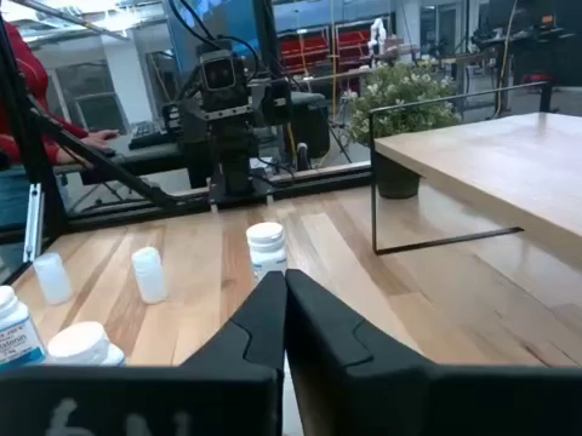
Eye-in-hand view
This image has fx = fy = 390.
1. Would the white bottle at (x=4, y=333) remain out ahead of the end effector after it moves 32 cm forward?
No.
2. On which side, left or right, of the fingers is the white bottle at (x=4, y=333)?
left
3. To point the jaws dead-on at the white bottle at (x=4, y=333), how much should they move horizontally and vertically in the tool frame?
23.9 cm to the left, 16.8 cm down.
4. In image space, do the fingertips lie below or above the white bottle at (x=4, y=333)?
Above.
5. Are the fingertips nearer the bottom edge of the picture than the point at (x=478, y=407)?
No.
